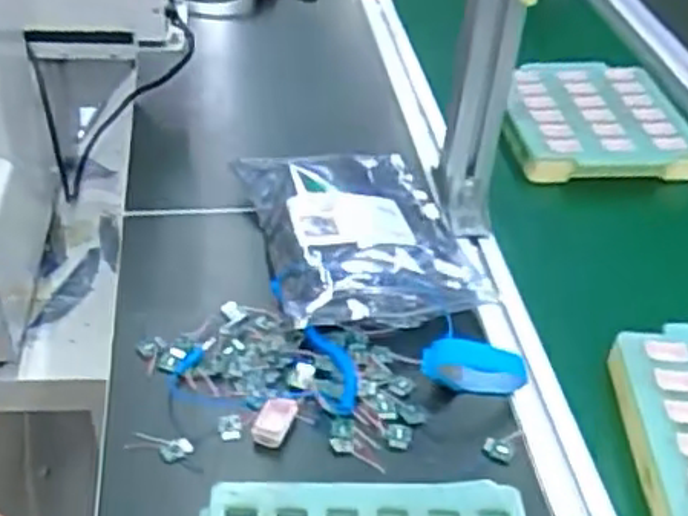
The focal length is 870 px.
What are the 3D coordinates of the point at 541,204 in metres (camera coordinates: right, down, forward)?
(0.208, -0.054, 0.958)

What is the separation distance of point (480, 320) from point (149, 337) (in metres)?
0.262

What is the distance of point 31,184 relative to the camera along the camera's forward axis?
0.904 m

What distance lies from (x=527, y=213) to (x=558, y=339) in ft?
0.543

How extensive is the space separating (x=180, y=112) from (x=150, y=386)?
0.457 meters

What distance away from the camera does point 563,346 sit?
103.1cm

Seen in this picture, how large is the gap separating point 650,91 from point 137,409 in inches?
28.23

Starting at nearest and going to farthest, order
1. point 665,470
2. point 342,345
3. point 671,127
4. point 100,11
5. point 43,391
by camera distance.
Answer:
point 665,470, point 342,345, point 43,391, point 100,11, point 671,127

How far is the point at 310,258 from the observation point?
2.384ft

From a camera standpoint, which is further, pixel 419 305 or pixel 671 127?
pixel 671 127

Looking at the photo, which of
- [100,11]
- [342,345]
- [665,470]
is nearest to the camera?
[665,470]

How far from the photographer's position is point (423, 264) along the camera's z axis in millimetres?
737

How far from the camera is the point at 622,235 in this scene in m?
0.975

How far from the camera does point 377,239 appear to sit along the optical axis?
75.2 centimetres

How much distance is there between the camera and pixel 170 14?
2.946 feet

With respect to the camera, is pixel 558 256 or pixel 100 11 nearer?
pixel 100 11

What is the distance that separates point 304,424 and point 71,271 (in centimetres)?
37.6

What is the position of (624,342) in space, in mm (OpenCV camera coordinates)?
(215, 67, 685)

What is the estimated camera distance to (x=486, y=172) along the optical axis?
0.812 meters

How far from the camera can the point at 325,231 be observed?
0.741m

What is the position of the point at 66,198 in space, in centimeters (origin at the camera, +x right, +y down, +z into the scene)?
(-30.0, -6.4, 93.7)

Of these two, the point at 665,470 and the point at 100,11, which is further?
the point at 100,11

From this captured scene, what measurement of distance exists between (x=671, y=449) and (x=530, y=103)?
1.659ft
